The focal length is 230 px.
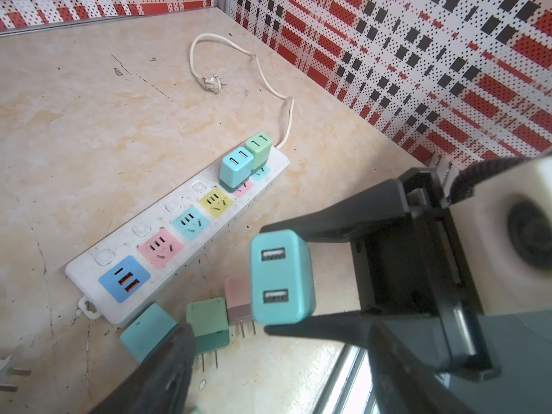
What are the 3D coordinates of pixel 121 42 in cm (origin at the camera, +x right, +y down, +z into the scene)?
(-31.2, -31.0, 47.1)

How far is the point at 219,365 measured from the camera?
0.813 feet

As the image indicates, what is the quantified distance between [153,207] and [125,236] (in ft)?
0.138

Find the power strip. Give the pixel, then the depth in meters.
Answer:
[121,243], 0.254 meters

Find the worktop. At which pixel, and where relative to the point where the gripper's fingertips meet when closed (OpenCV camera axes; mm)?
(52,125), offset (-321, -159, 242)

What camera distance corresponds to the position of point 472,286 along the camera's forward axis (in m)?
0.113

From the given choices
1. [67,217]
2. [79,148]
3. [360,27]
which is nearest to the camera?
[67,217]

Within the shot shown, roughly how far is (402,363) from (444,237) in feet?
0.248

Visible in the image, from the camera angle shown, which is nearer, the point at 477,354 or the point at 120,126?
the point at 477,354

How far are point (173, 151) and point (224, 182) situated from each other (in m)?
0.122

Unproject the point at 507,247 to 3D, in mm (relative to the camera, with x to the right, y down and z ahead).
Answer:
(80, 13, 78)

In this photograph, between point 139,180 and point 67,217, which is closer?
point 67,217

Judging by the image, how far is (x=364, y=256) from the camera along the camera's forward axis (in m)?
0.161

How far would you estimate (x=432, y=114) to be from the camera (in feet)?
1.819

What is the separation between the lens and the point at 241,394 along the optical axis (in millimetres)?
241

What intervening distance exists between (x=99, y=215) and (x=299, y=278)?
296mm

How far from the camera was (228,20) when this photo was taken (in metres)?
0.644

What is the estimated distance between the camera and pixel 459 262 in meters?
0.116

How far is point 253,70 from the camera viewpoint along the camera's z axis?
0.550 meters
